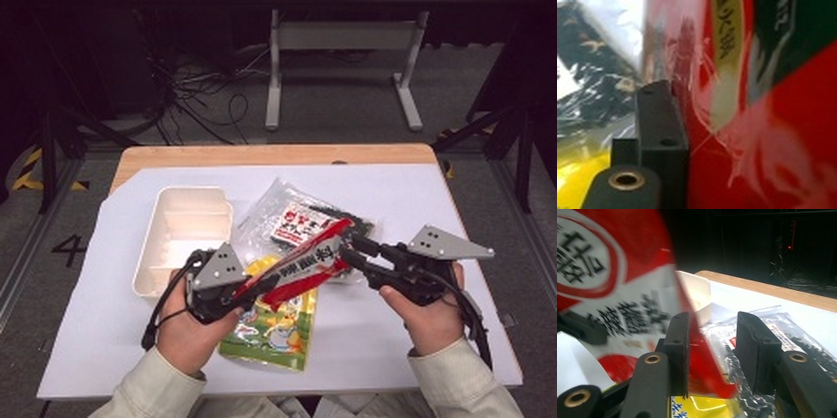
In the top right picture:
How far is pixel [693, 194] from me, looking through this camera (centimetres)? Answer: The camera is 8.7 cm from pixel [693, 194].
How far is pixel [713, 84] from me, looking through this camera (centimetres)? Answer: The camera is 8.3 cm from pixel [713, 84].
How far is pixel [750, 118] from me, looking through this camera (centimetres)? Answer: The camera is 6.7 cm from pixel [750, 118].
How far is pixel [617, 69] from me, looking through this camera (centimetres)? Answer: The camera is 30.3 cm from pixel [617, 69].
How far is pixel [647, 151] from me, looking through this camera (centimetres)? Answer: The camera is 8.7 cm from pixel [647, 151].
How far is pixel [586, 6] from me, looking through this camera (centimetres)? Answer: The camera is 37.9 cm from pixel [586, 6].
